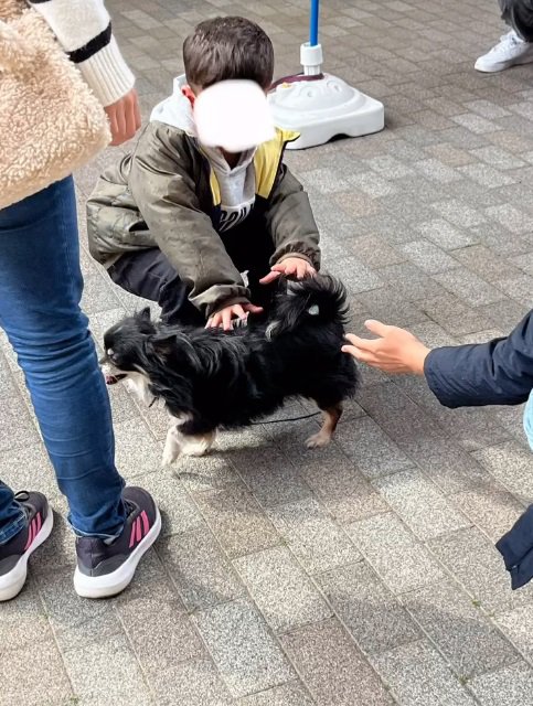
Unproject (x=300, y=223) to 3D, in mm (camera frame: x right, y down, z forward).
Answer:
(118, -446, 3020)

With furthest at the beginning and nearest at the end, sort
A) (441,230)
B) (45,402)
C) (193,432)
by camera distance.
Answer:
(441,230) > (193,432) > (45,402)

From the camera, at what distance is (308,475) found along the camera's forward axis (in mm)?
2807

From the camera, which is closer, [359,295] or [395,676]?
[395,676]

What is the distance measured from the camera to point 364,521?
8.55 ft

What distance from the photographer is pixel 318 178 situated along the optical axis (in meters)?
4.66

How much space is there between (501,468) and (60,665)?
146cm

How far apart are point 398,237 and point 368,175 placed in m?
0.70

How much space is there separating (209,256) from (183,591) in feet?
3.41

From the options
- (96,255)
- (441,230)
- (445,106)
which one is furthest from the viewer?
(445,106)

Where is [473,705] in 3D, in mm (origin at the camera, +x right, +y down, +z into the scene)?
(489, 831, 2068)

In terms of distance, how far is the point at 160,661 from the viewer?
220 centimetres

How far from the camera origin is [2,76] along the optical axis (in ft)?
5.43

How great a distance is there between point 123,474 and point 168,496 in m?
0.18

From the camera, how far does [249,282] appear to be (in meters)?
3.36

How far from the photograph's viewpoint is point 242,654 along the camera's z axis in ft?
7.22

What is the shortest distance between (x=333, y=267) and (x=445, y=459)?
130 cm

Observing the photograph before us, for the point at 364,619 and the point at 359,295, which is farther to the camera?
the point at 359,295

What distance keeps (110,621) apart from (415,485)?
1016 mm

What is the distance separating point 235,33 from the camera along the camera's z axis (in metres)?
2.67

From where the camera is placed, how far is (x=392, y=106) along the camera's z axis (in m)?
5.48

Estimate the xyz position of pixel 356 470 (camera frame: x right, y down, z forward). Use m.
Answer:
(0.29, 0.38, 2.82)

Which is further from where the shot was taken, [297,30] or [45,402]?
[297,30]
